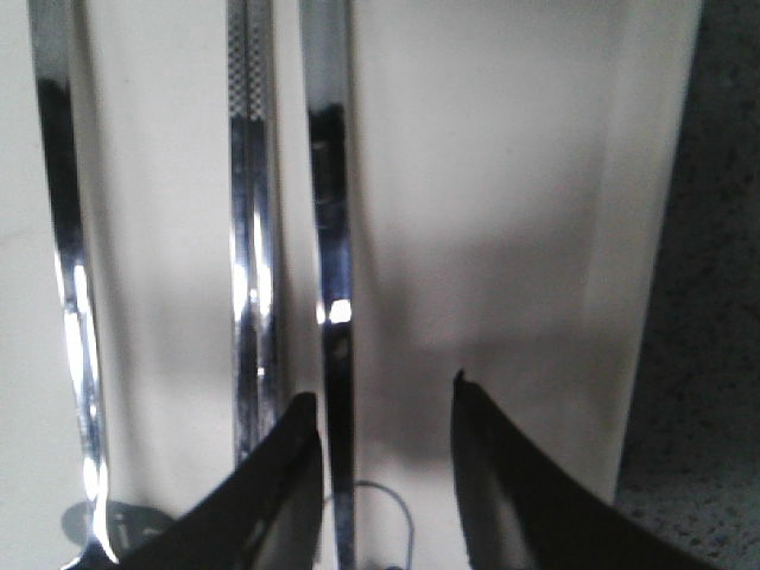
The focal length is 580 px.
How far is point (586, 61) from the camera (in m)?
0.114
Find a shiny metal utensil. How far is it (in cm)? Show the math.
Pixel: (259, 240)
Edge pixels: (231, 231), (278, 230)
Apparent size = sqrt((278 - 231)^2 + (231 - 230)^2) = 47 px
Actual size ≈ 1.0 cm
Distance = focal length * actual size / apparent size = 580 * 1.0 / 47 = 12.3 cm
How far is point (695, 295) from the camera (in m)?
0.123
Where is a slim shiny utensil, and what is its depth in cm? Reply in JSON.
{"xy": [64, 207], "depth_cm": 13.0}
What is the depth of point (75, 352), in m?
0.140
